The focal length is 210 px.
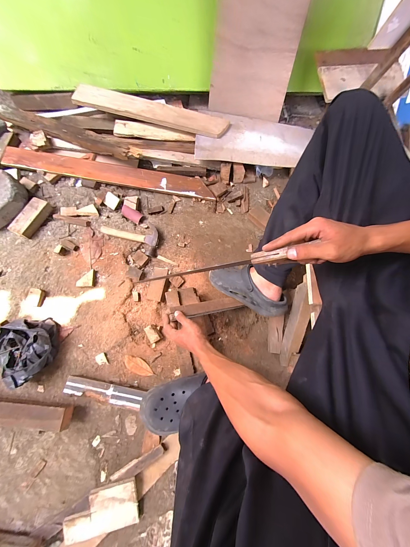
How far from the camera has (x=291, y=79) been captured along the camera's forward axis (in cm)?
94.3

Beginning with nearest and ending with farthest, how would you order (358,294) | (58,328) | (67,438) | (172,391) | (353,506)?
(353,506) → (358,294) → (172,391) → (67,438) → (58,328)

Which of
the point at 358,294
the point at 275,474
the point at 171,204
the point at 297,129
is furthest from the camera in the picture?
the point at 297,129

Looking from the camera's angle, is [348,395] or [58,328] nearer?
[348,395]

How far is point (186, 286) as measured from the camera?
76.3 cm

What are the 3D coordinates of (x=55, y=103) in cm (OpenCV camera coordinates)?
(-66.1, -75.1, 94.5)

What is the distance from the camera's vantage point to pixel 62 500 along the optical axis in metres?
0.556

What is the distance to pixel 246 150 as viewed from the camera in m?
0.864

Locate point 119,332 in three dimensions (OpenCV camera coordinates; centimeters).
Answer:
(-28.5, 19.9, 69.9)

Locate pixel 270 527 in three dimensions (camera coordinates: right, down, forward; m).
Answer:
(0.056, 0.217, 0.175)

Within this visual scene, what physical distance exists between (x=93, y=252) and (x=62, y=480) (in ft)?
2.228

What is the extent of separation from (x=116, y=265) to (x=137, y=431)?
0.537 meters

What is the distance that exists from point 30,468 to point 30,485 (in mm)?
42

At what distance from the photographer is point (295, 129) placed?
0.976 m

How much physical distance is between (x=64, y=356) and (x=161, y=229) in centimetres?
54.3

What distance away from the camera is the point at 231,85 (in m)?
0.876

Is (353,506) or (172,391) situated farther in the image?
(172,391)

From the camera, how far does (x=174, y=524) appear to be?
239 millimetres

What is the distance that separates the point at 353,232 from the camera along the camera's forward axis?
294mm

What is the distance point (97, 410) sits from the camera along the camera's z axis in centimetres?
62.5

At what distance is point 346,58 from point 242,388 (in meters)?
1.319

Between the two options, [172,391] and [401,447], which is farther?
[172,391]

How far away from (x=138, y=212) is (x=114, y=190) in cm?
15.0
